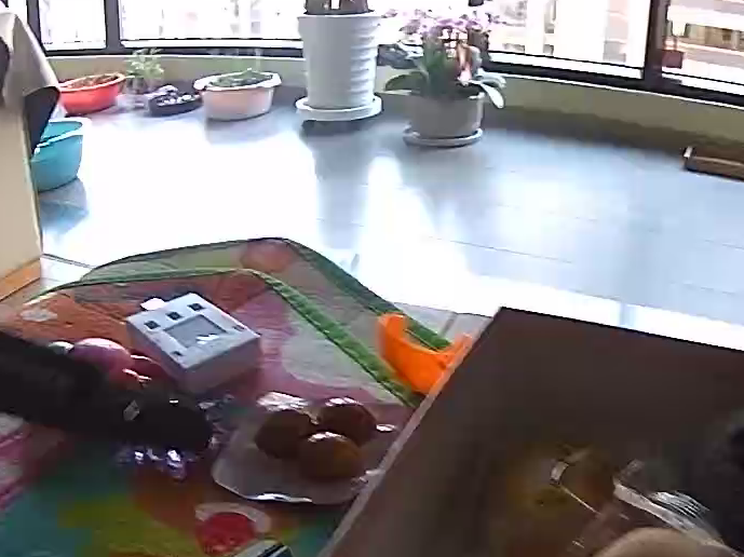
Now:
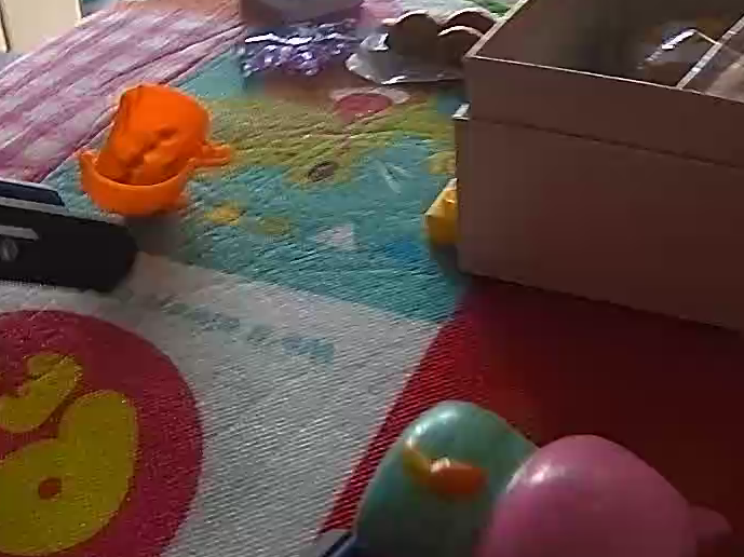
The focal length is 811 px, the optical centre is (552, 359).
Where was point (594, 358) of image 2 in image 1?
out of view
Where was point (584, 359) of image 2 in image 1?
out of view
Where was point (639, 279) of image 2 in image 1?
out of view
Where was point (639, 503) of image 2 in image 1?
out of view
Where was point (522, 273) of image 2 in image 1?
out of view
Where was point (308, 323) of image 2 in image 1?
out of view
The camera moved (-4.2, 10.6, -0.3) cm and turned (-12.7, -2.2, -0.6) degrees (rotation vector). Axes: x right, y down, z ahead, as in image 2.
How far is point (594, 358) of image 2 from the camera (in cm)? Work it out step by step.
Match in image 1: out of view, so can't triangulate
Depth by eye ≈ 21.5 cm
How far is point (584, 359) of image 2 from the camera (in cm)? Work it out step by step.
Match in image 1: out of view, so can't triangulate
Depth by eye ≈ 21.4 cm
